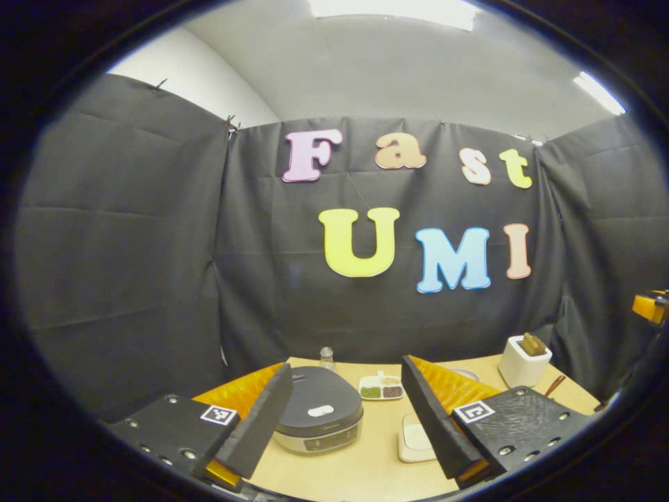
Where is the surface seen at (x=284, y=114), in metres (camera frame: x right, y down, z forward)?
(-0.621, -1.856, 2.155)

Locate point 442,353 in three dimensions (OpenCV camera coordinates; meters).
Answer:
(0.522, 0.564, 0.882)

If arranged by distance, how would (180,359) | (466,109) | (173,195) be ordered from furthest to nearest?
(466,109)
(173,195)
(180,359)

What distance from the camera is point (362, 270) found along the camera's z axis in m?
0.94

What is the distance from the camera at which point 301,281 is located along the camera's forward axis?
3.144 feet

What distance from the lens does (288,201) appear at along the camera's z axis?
0.98m

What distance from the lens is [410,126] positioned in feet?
3.10

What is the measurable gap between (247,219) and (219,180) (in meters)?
0.31

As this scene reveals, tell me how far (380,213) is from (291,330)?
0.72 meters

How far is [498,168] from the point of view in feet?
2.80

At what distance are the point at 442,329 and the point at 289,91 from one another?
278.8 centimetres

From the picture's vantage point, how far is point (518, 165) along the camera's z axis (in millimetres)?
818

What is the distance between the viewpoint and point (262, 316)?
0.96m

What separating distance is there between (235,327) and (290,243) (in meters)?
0.54

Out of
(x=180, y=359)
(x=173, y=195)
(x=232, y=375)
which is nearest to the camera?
(x=180, y=359)

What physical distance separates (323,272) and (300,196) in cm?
39.9

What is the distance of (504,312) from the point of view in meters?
0.84

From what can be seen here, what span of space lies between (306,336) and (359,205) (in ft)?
2.35

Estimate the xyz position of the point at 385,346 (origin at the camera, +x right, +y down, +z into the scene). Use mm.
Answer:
(231, 500, 915)

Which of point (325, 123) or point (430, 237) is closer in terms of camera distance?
point (430, 237)

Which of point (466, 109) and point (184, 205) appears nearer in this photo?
point (184, 205)

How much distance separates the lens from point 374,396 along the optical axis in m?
0.59

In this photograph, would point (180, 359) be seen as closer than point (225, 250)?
Yes
